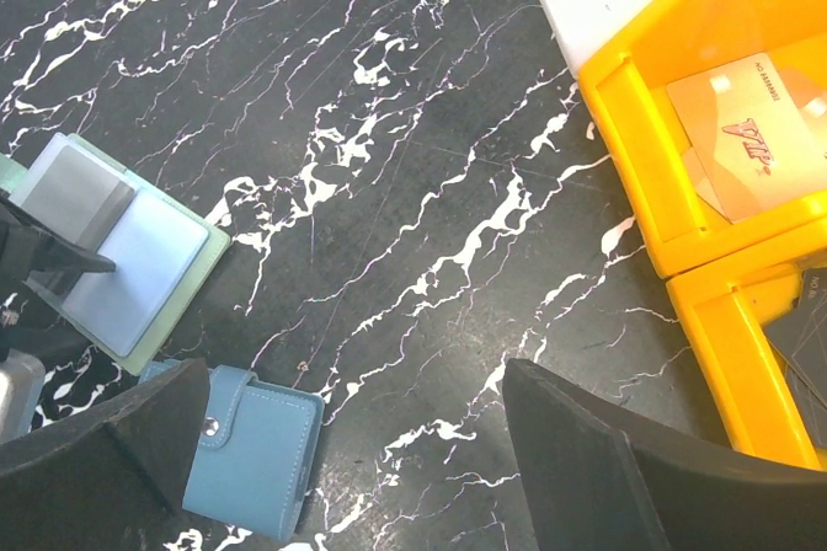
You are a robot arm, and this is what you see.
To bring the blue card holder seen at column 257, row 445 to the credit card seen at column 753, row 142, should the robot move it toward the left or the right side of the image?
right
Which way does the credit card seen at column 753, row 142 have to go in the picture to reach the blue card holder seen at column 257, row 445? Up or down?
down
